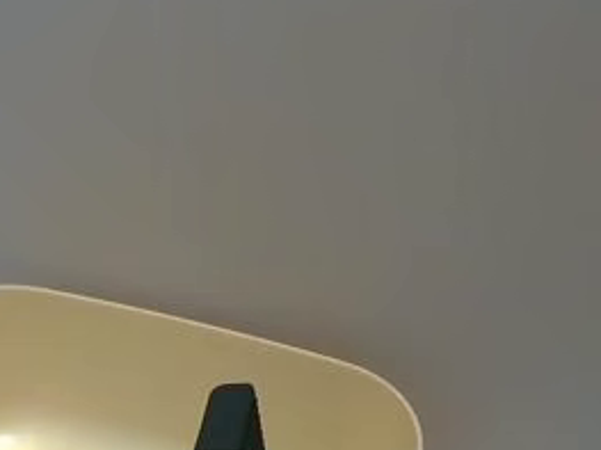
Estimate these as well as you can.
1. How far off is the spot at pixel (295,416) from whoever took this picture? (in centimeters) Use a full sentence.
In camera coordinates, the spot at pixel (295,416) has a depth of 38.6 centimeters.
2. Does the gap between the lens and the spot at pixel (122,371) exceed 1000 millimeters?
No
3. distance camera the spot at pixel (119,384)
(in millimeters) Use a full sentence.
In this image, the depth of the spot at pixel (119,384) is roughly 420 millimeters.
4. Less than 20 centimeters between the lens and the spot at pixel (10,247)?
No
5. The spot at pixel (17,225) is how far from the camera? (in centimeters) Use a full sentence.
Looking through the camera, the spot at pixel (17,225) is about 42.1 centimeters away.
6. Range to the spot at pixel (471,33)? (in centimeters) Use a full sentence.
The camera sees the spot at pixel (471,33) at a depth of 28.8 centimeters.
